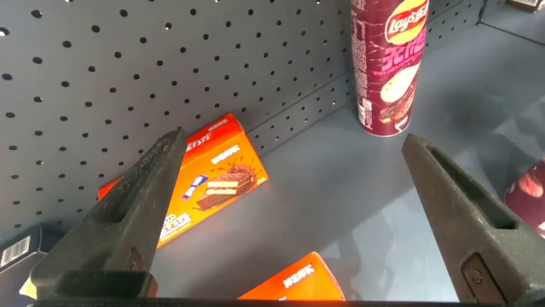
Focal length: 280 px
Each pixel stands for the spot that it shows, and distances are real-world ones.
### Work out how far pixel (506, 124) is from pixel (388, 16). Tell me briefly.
The distance from pixel (506, 124) to pixel (388, 16) is 217 millimeters.

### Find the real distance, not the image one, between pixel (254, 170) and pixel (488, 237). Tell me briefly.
Pixel (254, 170) and pixel (488, 237) are 289 millimeters apart.

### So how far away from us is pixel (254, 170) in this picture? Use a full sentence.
Seen from the camera, pixel (254, 170) lies at a depth of 354 millimeters.

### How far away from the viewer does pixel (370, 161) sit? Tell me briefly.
Pixel (370, 161) appears at a camera distance of 358 millimeters.

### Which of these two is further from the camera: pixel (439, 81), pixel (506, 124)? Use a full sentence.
Of pixel (439, 81) and pixel (506, 124), the camera is farther from pixel (439, 81).

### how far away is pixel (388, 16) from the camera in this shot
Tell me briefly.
The depth of pixel (388, 16) is 243 millimeters.

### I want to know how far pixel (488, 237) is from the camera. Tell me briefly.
Pixel (488, 237) is at a depth of 76 millimeters.

